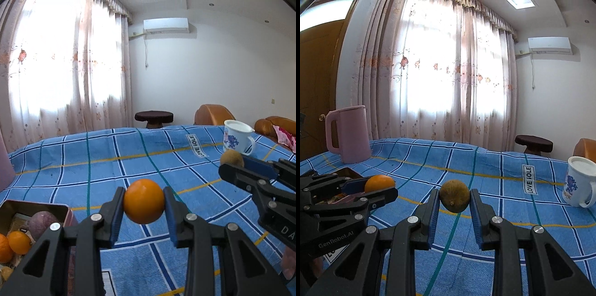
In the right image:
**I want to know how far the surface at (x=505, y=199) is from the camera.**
26.4cm.

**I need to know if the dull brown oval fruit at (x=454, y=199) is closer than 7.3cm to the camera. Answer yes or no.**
No.

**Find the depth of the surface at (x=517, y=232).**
6.3cm.

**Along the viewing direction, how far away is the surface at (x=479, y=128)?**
175.6cm.

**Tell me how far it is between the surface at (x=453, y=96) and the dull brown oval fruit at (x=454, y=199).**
142.5cm.

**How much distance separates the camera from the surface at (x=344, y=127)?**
41.0cm.

